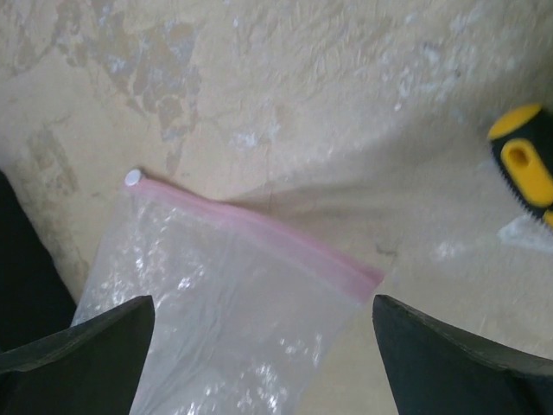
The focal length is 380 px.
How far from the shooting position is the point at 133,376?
0.397 feet

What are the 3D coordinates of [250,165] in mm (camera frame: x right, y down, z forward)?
(-18, -29, 259)

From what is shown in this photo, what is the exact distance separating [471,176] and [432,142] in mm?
25

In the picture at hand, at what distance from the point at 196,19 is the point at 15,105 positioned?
0.947 feet

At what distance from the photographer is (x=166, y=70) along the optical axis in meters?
0.27

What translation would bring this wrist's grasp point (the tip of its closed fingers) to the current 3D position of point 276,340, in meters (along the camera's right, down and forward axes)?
(0.006, 0.072, 0.162)

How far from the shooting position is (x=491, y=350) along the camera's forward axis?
0.09 meters

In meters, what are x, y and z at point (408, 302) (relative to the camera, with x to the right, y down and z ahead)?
(0.081, 0.058, 0.232)

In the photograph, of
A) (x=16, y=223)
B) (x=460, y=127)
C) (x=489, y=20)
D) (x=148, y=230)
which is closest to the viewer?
(x=489, y=20)

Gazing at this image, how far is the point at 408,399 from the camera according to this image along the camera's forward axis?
10.9 centimetres

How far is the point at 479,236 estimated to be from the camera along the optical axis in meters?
0.20

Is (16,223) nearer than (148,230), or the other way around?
(148,230)

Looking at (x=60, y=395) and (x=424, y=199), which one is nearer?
(x=60, y=395)

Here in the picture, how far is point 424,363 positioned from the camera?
0.322ft

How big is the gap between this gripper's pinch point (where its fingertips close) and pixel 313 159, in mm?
112

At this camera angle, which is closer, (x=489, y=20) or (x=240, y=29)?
(x=489, y=20)

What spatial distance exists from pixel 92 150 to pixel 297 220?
0.734 feet

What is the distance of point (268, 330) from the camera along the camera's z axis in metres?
0.31

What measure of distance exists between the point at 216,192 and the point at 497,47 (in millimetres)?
196

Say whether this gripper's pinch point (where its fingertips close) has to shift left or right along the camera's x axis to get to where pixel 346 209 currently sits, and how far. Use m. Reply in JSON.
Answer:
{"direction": "right", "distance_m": 0.049}

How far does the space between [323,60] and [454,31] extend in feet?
0.21

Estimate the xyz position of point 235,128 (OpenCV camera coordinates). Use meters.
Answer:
(-0.028, -0.053, 0.254)

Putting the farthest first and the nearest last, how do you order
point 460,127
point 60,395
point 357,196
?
point 357,196
point 460,127
point 60,395

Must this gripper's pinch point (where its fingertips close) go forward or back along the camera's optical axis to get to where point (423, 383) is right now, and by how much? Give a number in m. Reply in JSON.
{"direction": "back", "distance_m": 0.047}

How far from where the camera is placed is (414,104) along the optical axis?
0.19m

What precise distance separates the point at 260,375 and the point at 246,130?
218 mm

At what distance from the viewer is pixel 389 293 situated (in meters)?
0.24
